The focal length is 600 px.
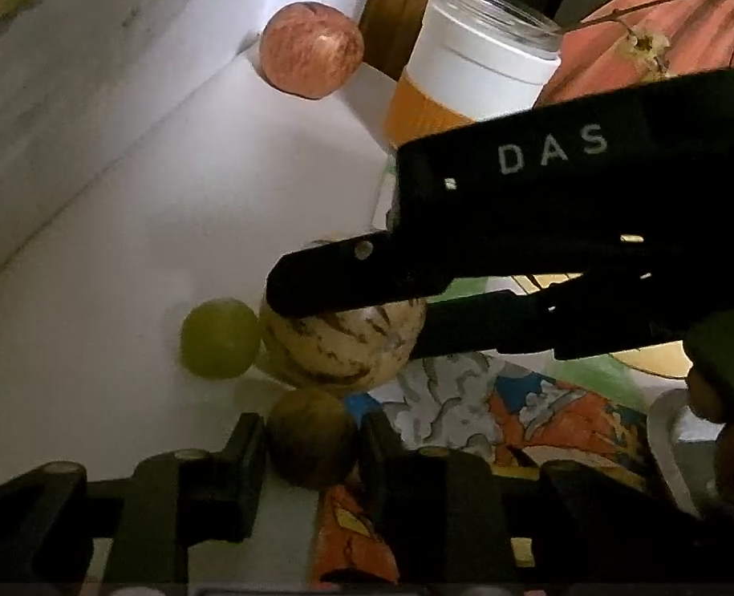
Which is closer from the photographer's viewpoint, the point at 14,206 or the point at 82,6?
the point at 82,6

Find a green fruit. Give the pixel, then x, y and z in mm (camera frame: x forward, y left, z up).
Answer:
(219, 336), at (171, 43, -11)

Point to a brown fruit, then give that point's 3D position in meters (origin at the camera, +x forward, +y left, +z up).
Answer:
(311, 435), at (0.150, 0.014, -0.035)

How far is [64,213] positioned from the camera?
0.20m

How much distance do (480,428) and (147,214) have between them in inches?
5.85

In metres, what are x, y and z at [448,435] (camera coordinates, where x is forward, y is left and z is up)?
(0.199, -0.028, -0.047)

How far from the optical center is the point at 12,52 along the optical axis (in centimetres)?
10.2

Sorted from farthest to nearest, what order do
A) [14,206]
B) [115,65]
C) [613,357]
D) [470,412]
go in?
[613,357] → [470,412] → [14,206] → [115,65]

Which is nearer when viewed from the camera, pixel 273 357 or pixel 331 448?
pixel 331 448

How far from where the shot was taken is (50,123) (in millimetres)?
126

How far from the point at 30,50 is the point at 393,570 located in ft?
0.53

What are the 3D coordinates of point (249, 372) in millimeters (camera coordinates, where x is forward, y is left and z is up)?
(185, 37, -24)

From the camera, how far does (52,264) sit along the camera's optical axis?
0.592 feet

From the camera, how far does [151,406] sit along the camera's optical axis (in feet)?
0.53

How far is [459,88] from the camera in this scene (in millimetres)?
302

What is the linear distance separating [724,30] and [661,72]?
1.250ft

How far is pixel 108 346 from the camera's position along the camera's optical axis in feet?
0.56

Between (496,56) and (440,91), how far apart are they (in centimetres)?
3.7

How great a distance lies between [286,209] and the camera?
258 millimetres
